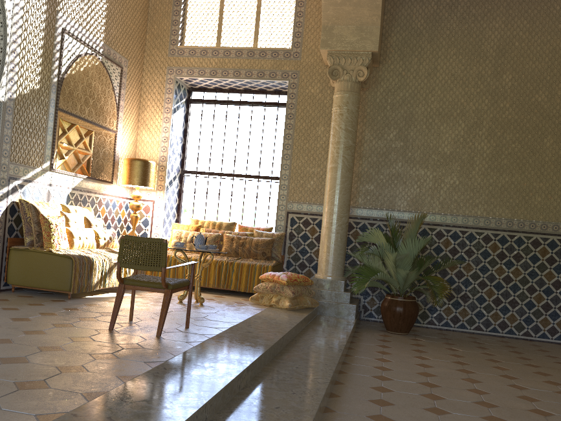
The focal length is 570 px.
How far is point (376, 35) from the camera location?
1209cm

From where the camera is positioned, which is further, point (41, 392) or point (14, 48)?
point (14, 48)

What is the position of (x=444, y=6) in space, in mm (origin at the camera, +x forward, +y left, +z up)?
(12959, -3598, 4469)

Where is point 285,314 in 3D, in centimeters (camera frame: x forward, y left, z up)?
(1004, -9, -183)

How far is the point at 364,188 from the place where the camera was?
13.0 m

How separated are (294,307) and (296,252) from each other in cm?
269

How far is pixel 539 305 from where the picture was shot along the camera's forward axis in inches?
481

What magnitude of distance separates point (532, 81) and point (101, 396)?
37.3 feet

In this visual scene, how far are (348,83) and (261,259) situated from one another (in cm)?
421

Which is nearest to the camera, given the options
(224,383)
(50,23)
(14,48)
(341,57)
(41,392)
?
(41,392)

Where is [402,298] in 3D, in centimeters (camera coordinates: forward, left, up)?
(1125, -239, -173)

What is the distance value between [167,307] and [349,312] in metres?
5.44

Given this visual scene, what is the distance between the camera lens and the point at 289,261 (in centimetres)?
1326

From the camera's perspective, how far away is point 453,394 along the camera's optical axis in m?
6.98

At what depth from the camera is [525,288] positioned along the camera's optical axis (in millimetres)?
12297

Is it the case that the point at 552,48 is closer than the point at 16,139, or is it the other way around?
the point at 16,139

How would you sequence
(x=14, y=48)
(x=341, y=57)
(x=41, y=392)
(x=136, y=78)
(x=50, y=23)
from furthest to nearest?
(x=136, y=78) → (x=341, y=57) → (x=50, y=23) → (x=14, y=48) → (x=41, y=392)

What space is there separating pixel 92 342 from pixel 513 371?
627cm

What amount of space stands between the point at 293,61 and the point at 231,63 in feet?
4.92

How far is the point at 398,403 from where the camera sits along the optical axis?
6.37 meters

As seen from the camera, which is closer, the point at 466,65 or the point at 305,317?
the point at 305,317

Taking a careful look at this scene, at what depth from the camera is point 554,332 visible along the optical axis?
12134 mm

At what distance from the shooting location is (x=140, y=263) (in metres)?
7.11
